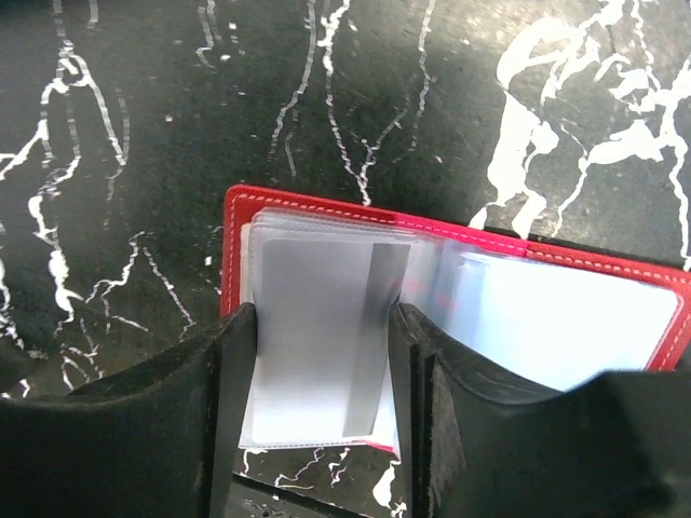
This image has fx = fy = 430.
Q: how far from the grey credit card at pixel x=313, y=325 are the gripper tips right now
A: Around 0.6cm to the grey credit card at pixel x=313, y=325.
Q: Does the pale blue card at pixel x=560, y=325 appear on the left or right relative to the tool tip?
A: Right for the pale blue card at pixel x=560, y=325.
